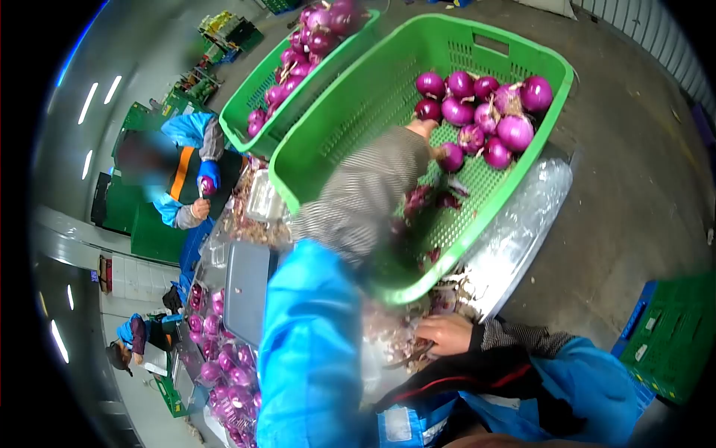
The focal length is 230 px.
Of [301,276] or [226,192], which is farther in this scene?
[226,192]

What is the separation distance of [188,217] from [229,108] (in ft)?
1.63

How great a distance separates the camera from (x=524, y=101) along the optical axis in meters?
0.38

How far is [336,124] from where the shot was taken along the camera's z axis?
51.4 centimetres

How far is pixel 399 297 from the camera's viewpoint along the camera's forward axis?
11.57 inches

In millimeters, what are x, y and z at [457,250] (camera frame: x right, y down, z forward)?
(94, 36, 279)

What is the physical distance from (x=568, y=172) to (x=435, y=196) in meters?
0.36

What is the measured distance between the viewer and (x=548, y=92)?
1.084ft

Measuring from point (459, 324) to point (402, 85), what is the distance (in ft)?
1.99

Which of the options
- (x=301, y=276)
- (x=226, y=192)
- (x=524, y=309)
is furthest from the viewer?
(x=524, y=309)

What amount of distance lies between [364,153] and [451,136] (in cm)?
42.2

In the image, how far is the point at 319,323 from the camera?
0.20 m

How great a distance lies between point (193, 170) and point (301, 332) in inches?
36.56

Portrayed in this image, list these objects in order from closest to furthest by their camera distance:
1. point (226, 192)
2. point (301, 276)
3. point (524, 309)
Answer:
point (301, 276)
point (226, 192)
point (524, 309)

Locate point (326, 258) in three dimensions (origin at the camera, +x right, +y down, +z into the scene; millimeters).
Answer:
(-61, 39, 238)

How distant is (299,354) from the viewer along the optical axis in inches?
6.96

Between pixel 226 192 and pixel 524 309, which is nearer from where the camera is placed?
pixel 226 192

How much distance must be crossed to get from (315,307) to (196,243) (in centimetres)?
292.9

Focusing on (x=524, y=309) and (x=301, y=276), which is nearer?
(x=301, y=276)

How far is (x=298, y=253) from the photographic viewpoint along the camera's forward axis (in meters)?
0.24

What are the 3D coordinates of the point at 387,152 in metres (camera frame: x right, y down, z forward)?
(0.005, -0.095, 0.303)

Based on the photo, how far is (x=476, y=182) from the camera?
572 mm

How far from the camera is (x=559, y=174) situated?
1.357ft
